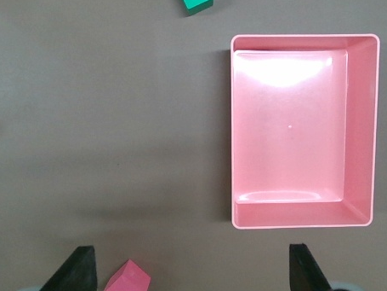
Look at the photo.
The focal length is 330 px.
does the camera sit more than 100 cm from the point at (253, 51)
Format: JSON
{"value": false}
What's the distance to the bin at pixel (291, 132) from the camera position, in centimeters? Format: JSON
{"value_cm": 63.2}
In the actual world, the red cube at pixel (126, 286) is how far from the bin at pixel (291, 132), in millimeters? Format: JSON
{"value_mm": 425}
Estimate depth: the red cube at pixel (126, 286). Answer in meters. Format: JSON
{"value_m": 0.631}
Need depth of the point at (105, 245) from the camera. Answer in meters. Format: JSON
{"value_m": 0.692}
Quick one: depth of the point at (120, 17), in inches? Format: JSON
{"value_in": 24.3}
